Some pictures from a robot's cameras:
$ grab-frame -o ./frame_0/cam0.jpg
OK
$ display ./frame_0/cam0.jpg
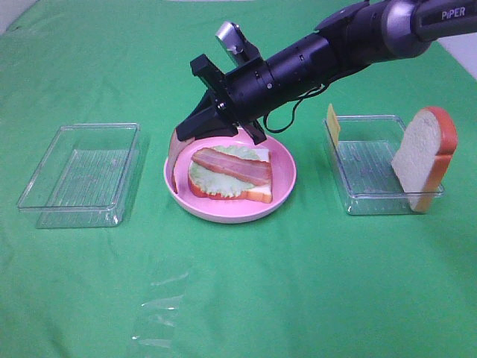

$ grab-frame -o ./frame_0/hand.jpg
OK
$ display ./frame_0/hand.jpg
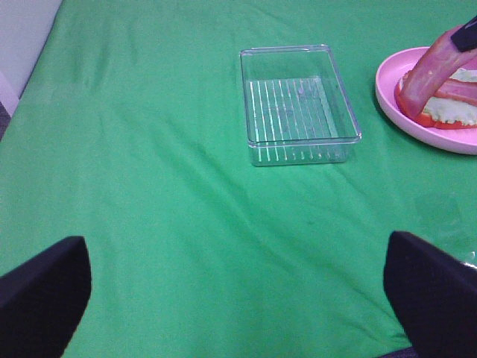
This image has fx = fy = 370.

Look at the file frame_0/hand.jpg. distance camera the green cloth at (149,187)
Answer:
About 44.3 centimetres from the camera.
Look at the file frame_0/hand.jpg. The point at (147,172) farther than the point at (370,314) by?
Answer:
11.0 centimetres farther.
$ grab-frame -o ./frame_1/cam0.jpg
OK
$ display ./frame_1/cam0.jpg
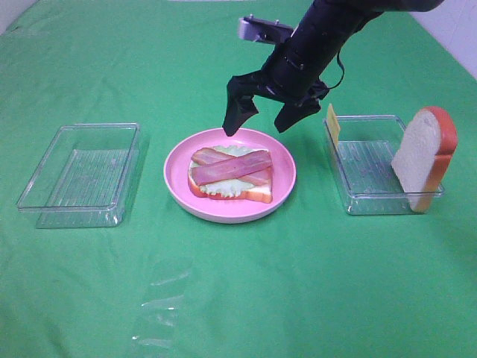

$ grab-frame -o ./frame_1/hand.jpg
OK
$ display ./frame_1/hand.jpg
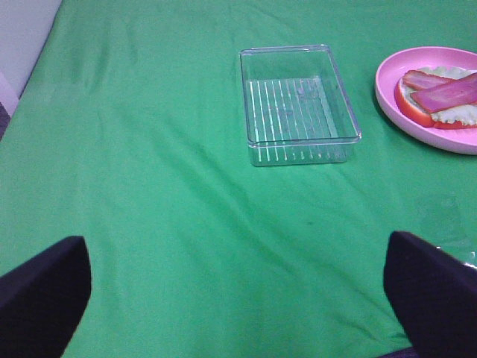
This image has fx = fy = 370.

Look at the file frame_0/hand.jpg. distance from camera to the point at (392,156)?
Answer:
That's 47.1 centimetres.
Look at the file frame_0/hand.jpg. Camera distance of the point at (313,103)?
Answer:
About 53.3 centimetres from the camera.
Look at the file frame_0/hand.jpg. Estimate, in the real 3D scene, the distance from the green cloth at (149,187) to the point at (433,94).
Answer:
~39.5 centimetres
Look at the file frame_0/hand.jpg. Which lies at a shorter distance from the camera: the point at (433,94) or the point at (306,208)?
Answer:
Closer: the point at (306,208)
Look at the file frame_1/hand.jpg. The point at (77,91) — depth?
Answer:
55.8 centimetres from the camera.
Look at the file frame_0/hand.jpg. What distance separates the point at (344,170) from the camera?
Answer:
It's about 45.6 centimetres away.
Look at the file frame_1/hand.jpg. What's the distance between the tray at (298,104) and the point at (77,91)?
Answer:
Close to 33.1 centimetres.
